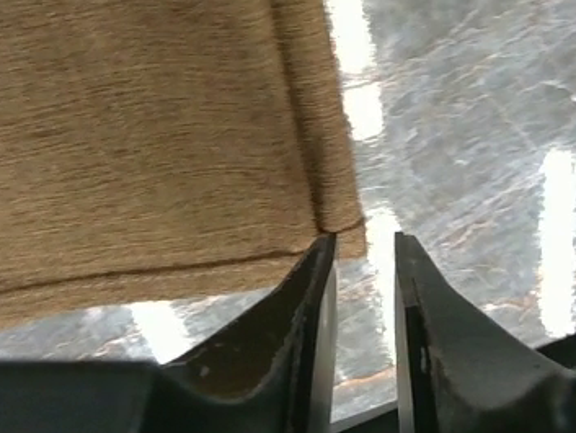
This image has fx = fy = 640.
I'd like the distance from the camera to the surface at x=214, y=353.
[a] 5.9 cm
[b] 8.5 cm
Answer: b
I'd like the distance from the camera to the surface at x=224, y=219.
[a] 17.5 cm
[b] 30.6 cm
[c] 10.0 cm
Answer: a
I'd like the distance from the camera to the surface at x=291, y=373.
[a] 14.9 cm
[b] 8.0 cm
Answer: b
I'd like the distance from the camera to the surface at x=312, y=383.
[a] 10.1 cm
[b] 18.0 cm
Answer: a
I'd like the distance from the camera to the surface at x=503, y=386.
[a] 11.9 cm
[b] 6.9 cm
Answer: b
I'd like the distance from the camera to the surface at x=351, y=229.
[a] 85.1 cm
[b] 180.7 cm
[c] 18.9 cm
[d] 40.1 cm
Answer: c
